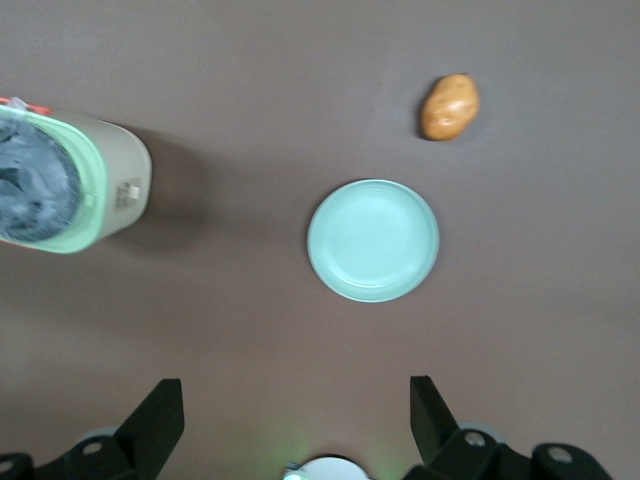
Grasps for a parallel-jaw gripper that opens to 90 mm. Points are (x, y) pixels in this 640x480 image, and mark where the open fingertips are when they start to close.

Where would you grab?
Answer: [[423, 91], [471, 125]]

